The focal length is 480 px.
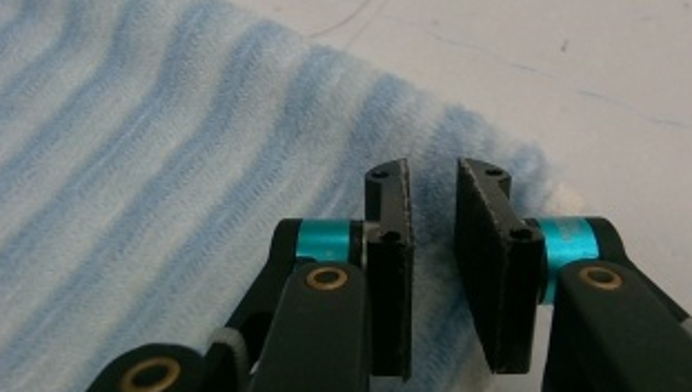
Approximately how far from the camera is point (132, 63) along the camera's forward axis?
146mm

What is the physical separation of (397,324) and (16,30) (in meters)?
0.156

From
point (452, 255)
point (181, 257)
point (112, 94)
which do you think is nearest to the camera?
point (452, 255)

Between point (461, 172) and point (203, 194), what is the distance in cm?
6.6

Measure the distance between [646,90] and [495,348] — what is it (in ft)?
0.295

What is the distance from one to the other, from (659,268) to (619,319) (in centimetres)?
6.0

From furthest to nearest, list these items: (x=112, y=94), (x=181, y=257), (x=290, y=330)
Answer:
(x=112, y=94) → (x=181, y=257) → (x=290, y=330)

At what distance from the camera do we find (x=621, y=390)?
0.049 meters

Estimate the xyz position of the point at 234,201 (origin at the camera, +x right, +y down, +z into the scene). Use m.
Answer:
(-0.027, 0.001, 0.123)

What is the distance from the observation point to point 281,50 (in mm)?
132

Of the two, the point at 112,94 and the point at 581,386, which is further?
the point at 112,94

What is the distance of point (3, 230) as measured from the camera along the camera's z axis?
12.6 cm

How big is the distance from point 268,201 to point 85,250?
45 mm

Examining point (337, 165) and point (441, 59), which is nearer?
point (337, 165)

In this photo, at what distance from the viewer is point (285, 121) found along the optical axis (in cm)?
12.8

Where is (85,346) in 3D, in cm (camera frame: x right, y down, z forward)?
(-5.7, 3.3, 11.2)

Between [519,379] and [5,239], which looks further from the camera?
[5,239]

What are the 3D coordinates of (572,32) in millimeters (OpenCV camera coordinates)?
(65, -47, 133)

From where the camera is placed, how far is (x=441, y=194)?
99 millimetres

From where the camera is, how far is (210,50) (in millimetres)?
141

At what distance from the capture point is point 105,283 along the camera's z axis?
0.385ft

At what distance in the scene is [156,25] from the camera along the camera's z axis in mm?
149

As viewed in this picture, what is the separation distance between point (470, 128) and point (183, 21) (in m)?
0.097
